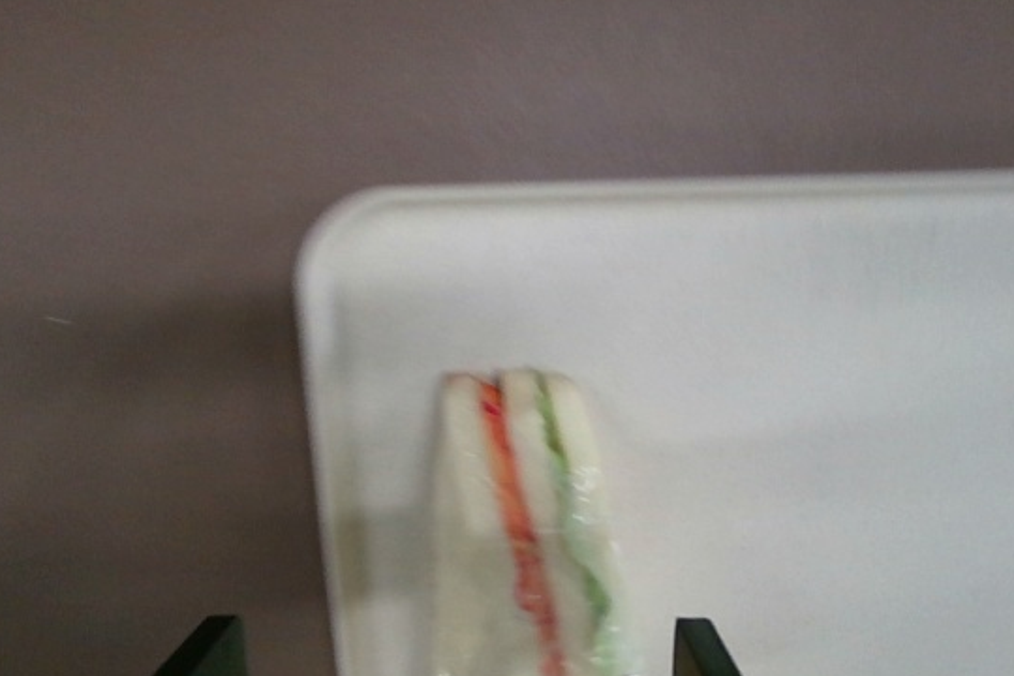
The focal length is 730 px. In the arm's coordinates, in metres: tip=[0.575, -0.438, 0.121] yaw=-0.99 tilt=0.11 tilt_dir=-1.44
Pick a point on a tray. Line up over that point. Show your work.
Tray: pixel (855, 498)
Where the gripper would land: (457, 494)
Gap right in the image ~ 0.162 m
Gap up in the image ~ -0.020 m
Image right, in the arm's axes = (cos(yaw), sin(yaw)) = (cos(-0.99), sin(-0.99)) = (0.549, -0.836)
Image up, in the arm's axes = (-sin(yaw), cos(yaw)) = (0.836, 0.549)
Move = gap right * image right + gap up * image up = 0.162 * (0.549, -0.836) + (-0.020) * (0.836, 0.549) = (0.072, -0.146) m
Goal = tip + move = (0.575, -0.438) + (0.072, -0.146) = (0.647, -0.584) m
Distance to move = sqrt(0.072**2 + (-0.146)**2) = 0.163 m
Lined up already (within 0.02 m)? 0.163 >= 0.02, so no
